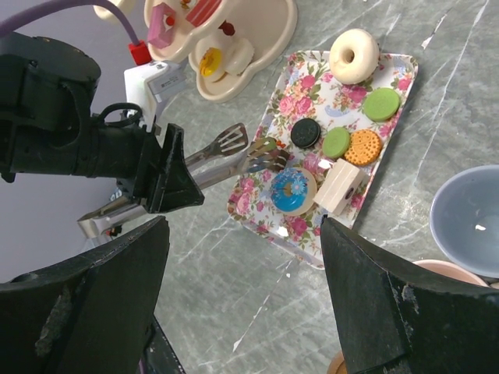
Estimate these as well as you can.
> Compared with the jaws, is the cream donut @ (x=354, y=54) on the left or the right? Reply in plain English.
Pretty sure it's right.
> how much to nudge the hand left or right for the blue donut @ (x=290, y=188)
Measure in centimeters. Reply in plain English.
5.2 centimeters right, roughly.
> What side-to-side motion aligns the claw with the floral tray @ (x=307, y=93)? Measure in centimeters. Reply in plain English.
8.5 centimeters right or so.
